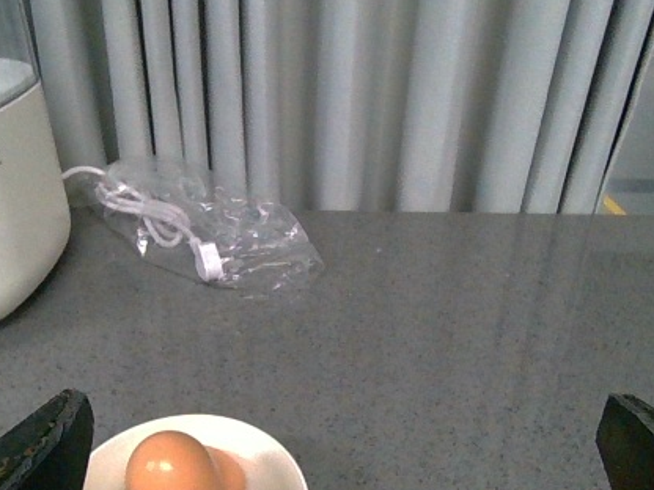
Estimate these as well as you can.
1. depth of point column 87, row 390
~16.1 inches
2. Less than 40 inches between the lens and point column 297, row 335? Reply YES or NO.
YES
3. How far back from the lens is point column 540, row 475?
~14.5 inches
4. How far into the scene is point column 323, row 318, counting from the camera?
~19.7 inches
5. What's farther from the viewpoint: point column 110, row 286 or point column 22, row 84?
Point column 110, row 286
